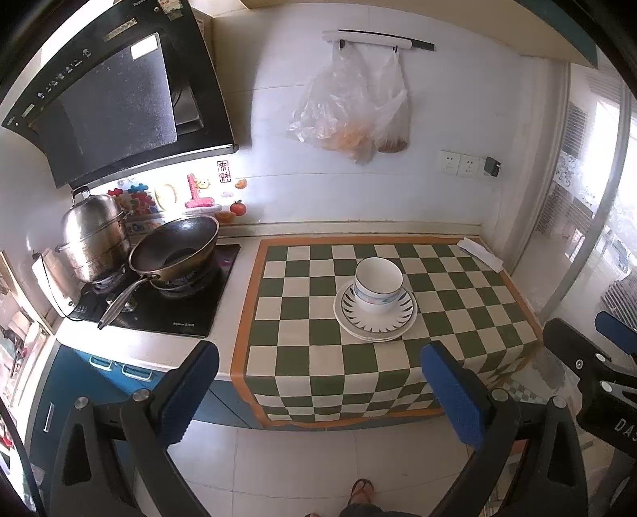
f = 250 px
| distance camera to the spot at (141, 363) | 480 mm |
| the wall at (458, 115) camera depth | 620 mm |
| depth to the spot at (460, 221) | 870 mm |
| line length the spot at (297, 259) to the wall at (458, 115) | 716 mm |
| the spot at (166, 311) depth (from camera) | 604 mm |
| camera range gap the spot at (252, 163) over the spot at (381, 62) | 210 mm |
